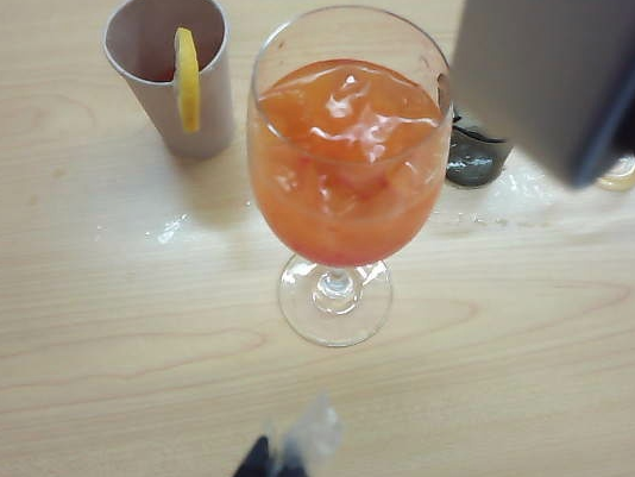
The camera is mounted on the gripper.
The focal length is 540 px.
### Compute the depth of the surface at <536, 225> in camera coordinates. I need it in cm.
36.9 centimetres

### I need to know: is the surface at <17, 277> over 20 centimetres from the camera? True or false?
True

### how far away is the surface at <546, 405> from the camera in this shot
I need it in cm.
31.9 centimetres

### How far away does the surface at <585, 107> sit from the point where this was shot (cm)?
6.0 centimetres

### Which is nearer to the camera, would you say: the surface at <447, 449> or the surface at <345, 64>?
The surface at <345, 64>

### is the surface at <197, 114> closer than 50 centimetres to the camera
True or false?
True

